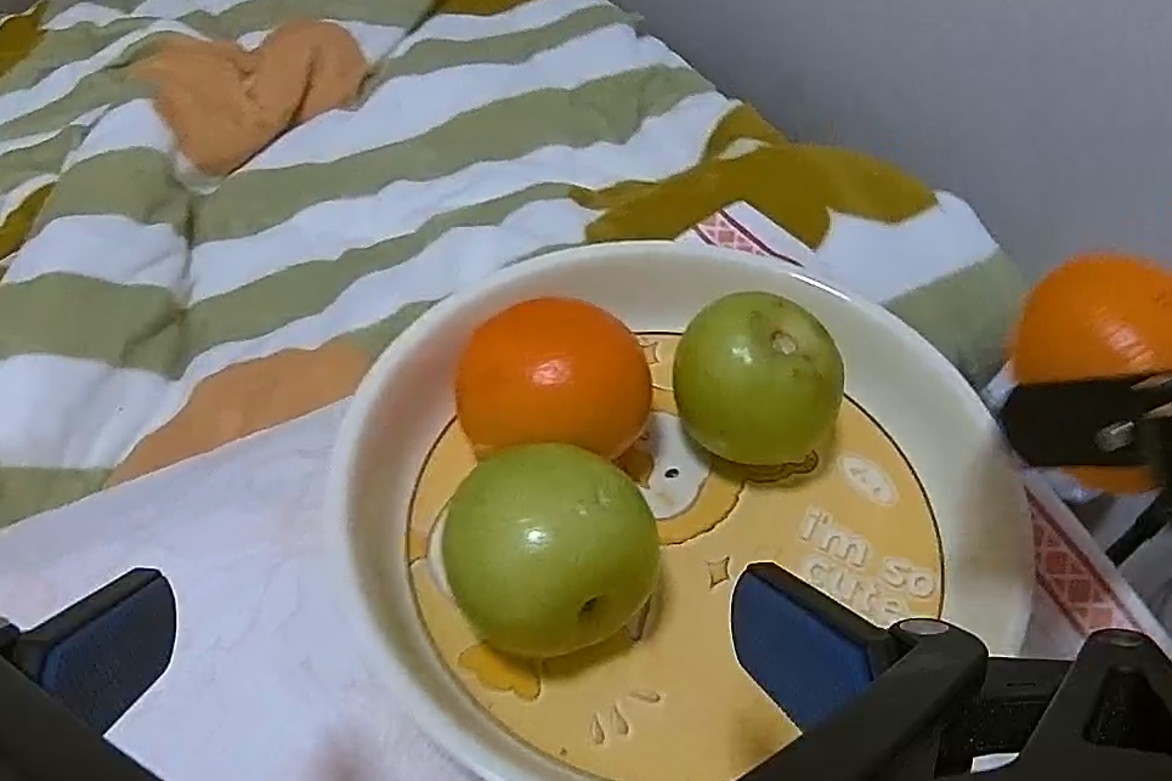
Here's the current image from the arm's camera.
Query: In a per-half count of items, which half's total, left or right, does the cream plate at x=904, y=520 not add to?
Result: left
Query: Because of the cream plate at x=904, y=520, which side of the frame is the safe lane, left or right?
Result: left
